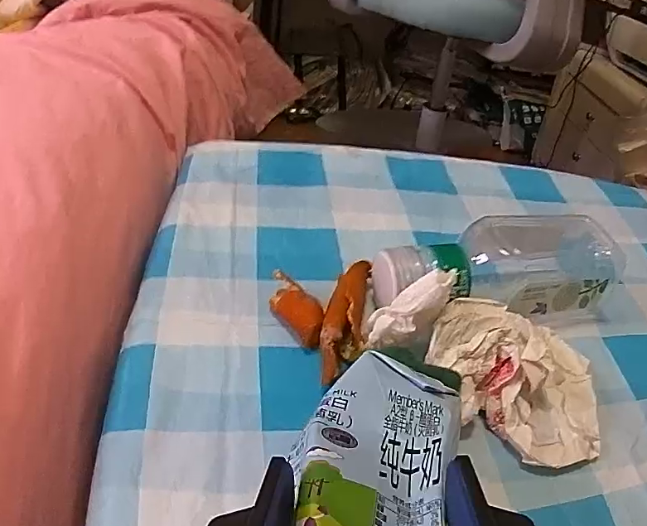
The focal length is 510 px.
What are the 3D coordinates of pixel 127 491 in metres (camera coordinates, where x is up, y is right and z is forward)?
(-0.096, -0.087, 0.195)

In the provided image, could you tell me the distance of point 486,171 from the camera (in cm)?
45.8

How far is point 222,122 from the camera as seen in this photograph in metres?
0.54

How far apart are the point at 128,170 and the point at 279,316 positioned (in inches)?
6.85

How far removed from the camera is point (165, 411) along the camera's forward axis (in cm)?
23.0

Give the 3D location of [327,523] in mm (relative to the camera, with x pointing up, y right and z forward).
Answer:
(-55, 0, 98)

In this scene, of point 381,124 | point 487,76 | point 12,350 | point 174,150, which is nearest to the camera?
point 12,350

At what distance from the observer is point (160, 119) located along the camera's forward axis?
43.5 centimetres

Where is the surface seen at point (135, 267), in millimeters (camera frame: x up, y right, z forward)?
(0, -120, 311)

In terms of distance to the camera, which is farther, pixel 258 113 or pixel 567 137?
pixel 567 137

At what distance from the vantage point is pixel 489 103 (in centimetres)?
152.2

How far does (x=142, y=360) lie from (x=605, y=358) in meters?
0.28

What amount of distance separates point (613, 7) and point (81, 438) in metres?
1.46

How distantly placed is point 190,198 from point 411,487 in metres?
0.30

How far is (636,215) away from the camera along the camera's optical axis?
434 mm

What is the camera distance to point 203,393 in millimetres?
241

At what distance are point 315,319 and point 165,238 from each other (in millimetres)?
128

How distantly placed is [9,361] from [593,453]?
29.5 centimetres

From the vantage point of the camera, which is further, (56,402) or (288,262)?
(288,262)

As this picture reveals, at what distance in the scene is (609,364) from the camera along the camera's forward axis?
0.28 meters

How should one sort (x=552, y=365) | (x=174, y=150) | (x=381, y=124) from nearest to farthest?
1. (x=552, y=365)
2. (x=174, y=150)
3. (x=381, y=124)

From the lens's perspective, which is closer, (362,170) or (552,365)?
(552,365)

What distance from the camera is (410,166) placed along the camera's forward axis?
445 mm
